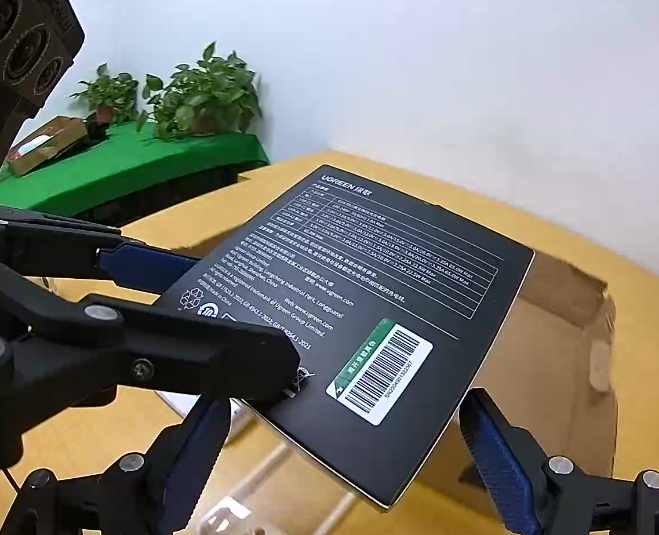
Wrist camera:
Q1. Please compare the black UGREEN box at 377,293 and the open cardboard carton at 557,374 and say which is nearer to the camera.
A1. The black UGREEN box.

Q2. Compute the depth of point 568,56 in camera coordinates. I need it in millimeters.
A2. 598 millimeters.

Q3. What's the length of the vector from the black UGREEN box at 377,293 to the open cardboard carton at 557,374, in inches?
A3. 14.4 inches.

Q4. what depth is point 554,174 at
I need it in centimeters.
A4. 75.0 centimeters.

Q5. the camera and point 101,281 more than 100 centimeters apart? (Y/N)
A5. N.

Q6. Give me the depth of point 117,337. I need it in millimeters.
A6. 61 millimeters.

